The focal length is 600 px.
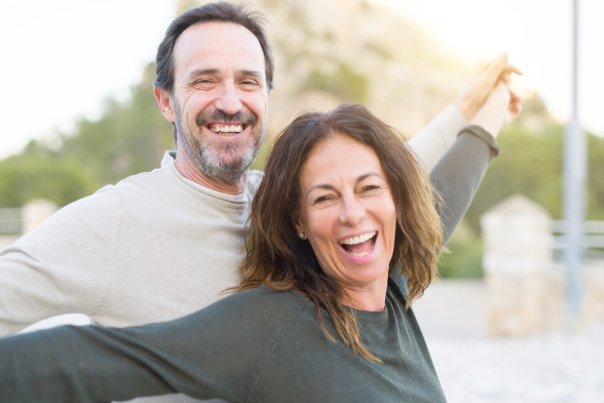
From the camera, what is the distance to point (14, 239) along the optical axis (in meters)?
11.3

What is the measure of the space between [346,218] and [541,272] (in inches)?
262

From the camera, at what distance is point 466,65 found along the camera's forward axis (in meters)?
21.8

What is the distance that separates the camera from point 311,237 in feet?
5.06

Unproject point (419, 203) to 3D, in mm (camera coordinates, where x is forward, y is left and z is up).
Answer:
(1624, -317, -4)

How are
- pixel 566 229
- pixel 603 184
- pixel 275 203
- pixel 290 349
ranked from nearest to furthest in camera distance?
pixel 290 349 < pixel 275 203 < pixel 566 229 < pixel 603 184

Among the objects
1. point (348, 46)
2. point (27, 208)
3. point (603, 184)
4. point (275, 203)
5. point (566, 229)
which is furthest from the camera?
point (348, 46)

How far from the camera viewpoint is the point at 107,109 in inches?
959

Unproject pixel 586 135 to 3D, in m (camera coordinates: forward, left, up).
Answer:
(14.27, -6.74, 1.57)

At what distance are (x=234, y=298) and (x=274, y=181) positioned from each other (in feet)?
1.15

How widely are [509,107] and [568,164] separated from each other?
5.53m

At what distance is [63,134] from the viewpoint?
23.4 meters

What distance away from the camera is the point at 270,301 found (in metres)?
1.34

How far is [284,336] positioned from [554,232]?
1019cm

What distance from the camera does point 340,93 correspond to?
19860 mm

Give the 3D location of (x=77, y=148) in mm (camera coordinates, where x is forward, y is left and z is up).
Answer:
(22949, 8533, 2021)

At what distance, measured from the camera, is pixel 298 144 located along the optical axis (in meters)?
1.51

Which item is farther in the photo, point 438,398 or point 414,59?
point 414,59

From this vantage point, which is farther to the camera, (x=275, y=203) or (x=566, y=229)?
(x=566, y=229)

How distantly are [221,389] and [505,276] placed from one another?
667 cm

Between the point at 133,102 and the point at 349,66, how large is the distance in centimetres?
935

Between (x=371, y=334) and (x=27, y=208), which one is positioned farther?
(x=27, y=208)

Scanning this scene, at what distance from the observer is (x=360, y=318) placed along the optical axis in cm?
147
